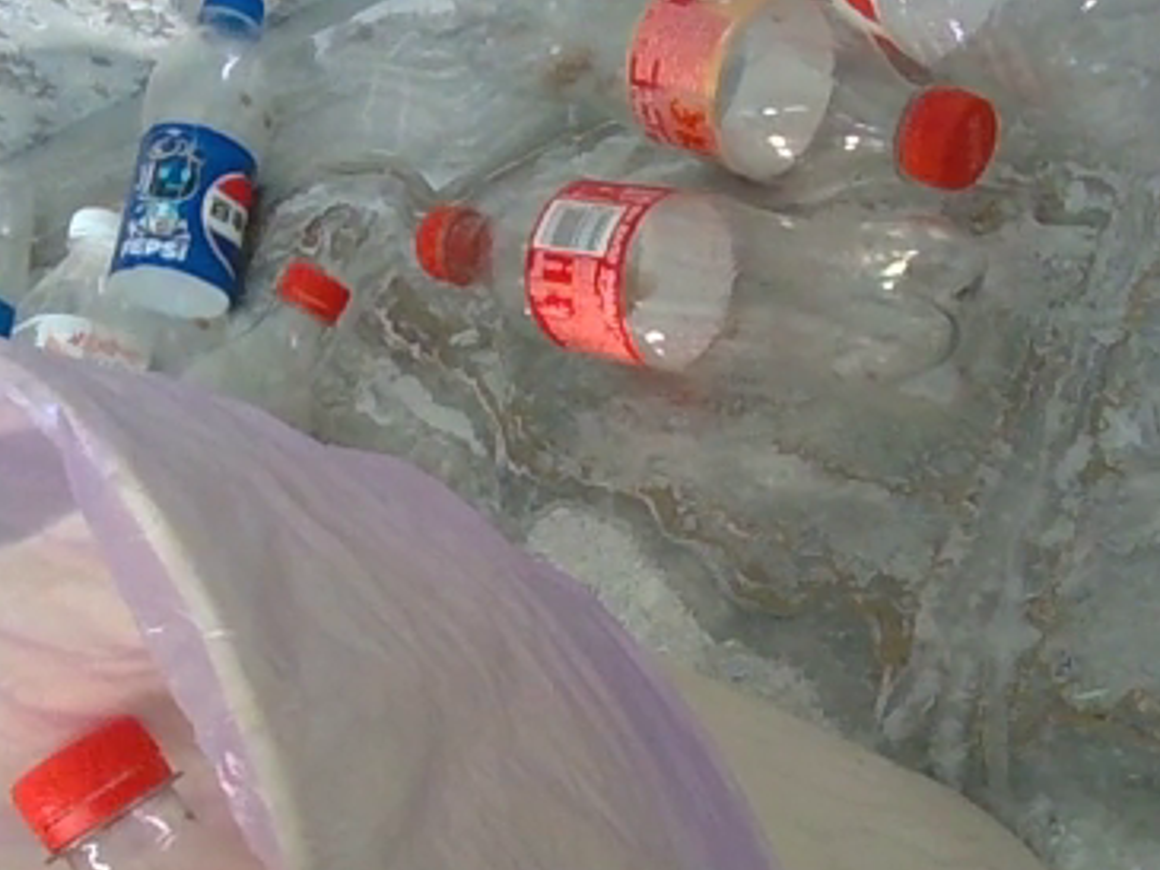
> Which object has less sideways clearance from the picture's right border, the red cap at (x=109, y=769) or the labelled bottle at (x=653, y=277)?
the labelled bottle
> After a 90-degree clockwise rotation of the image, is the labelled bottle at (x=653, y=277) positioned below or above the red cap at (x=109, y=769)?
below
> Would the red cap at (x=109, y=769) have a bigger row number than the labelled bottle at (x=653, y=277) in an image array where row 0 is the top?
yes
